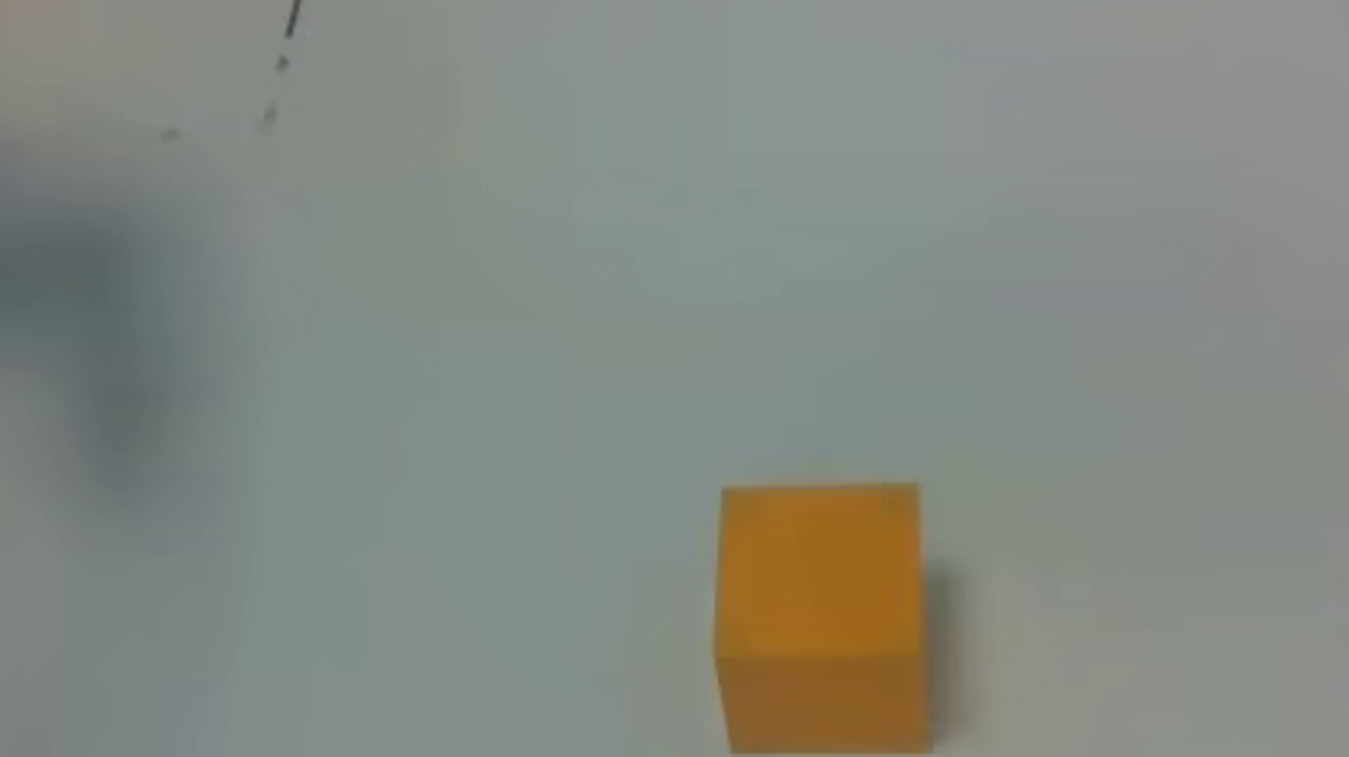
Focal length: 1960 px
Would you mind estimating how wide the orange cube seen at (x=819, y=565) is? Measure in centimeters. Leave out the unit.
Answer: 4.0
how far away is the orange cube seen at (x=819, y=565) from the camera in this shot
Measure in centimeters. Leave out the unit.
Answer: 38.8
